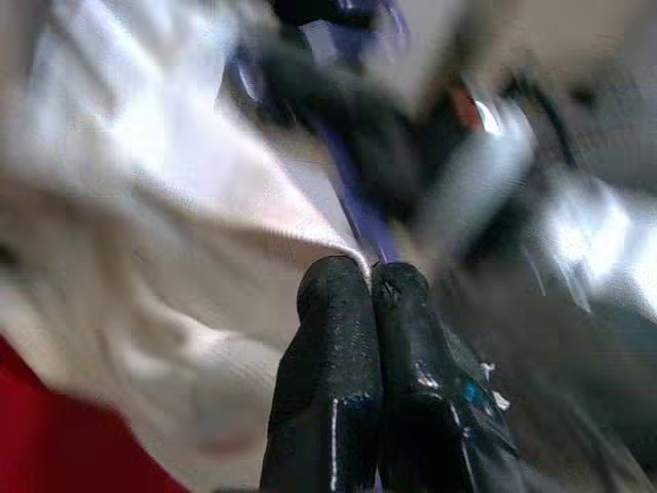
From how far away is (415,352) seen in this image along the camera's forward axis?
0.06 m

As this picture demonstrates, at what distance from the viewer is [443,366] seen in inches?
2.32

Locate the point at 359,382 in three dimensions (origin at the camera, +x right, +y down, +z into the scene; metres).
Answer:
(0.004, 0.019, 0.057)

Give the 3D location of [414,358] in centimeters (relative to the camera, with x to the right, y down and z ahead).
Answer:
(1.2, 1.6, 6.0)

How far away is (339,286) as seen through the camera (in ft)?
0.25

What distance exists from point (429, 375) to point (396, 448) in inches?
0.47

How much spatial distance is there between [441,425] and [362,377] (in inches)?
0.47

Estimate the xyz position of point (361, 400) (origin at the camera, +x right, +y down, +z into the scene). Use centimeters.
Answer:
(0.4, 2.0, 5.5)

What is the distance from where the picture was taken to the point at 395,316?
7.0 cm

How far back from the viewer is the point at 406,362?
0.197 ft

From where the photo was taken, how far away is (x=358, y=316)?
0.226 feet

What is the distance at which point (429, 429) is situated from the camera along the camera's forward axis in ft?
0.18

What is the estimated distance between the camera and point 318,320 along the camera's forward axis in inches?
2.60

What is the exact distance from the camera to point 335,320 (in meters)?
0.07
